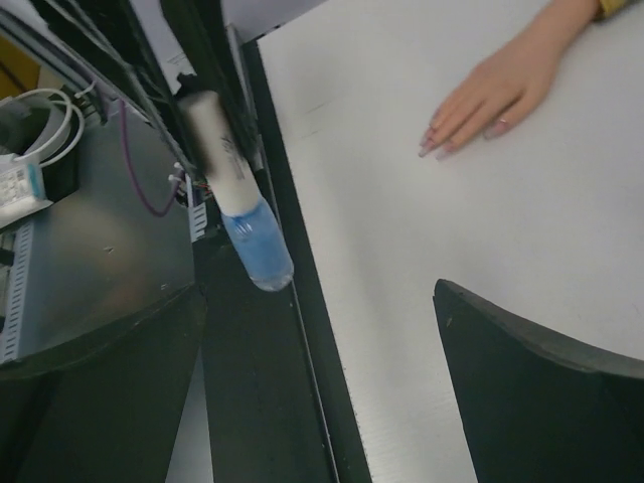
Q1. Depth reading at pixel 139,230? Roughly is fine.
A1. From where the picture was taken, pixel 139,230 is about 60 centimeters away.

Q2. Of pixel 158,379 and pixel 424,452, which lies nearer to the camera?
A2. Looking at pixel 158,379 and pixel 424,452, what sits nearer the lens is pixel 158,379.

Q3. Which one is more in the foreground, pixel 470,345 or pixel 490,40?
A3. Comparing pixel 470,345 and pixel 490,40, the smaller distance from the camera belongs to pixel 470,345.

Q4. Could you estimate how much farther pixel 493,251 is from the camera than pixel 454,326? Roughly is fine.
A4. With pixel 454,326 set to zero depth, pixel 493,251 sits at 26 centimeters.

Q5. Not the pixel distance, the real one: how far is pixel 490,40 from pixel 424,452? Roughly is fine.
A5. Between pixel 490,40 and pixel 424,452, the distance is 48 centimeters.

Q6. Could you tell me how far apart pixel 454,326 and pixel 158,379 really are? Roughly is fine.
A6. Going straight from pixel 454,326 to pixel 158,379 covers 9 centimeters.

